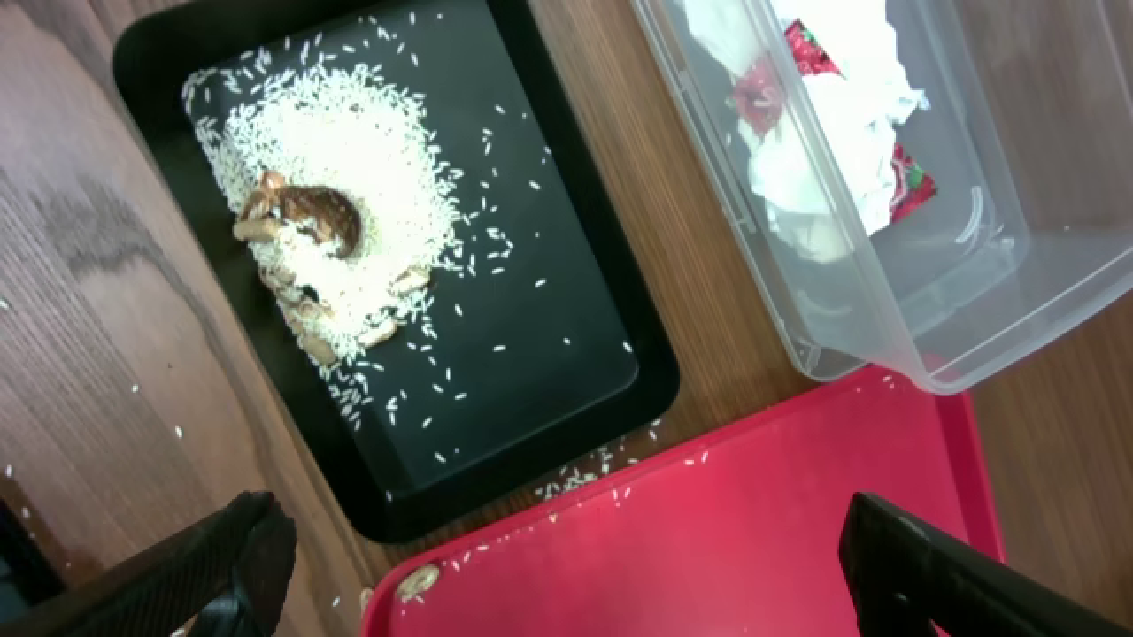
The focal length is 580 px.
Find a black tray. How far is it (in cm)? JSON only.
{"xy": [560, 397], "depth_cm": 34.0}
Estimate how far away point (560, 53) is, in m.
0.325
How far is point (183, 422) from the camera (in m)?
0.303
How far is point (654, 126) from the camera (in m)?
0.339
